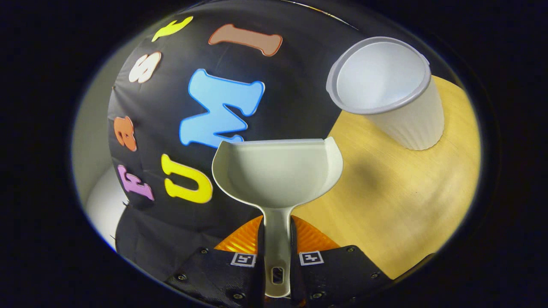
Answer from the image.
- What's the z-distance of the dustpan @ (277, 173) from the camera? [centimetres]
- 17 cm.
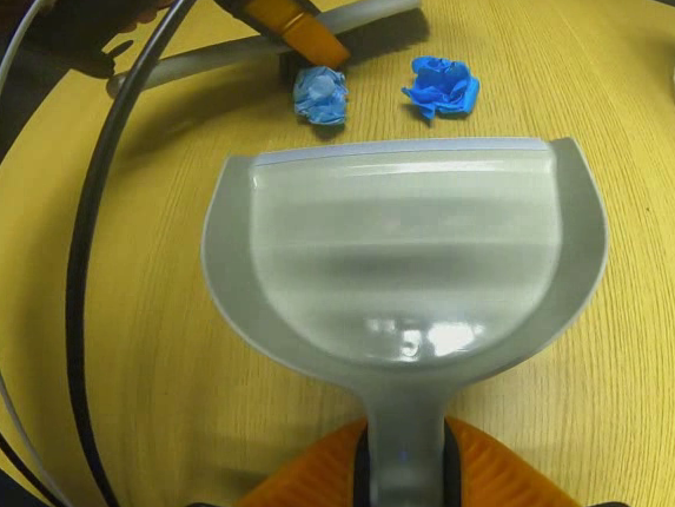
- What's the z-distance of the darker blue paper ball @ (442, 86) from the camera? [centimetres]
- 19 cm.
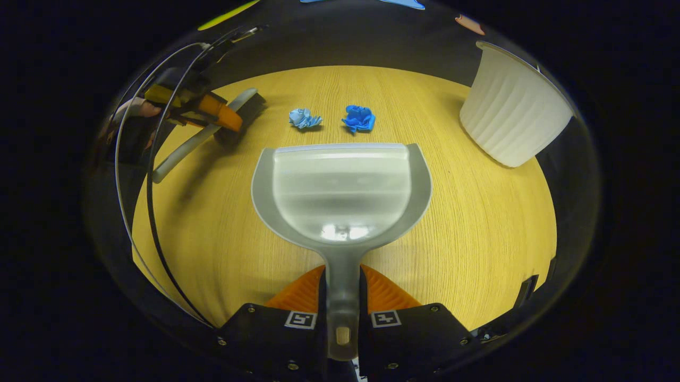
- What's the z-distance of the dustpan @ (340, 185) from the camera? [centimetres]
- 18 cm.
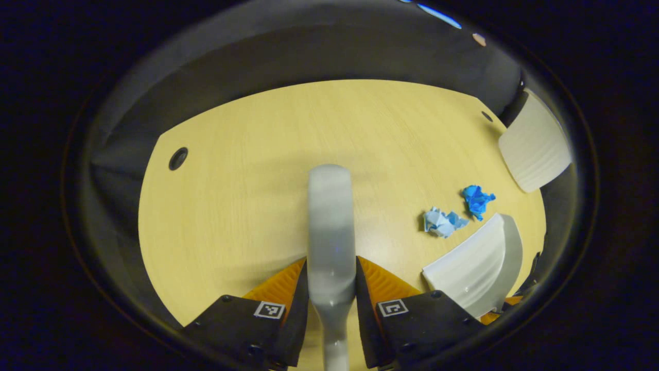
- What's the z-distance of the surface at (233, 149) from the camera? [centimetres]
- 25 cm.
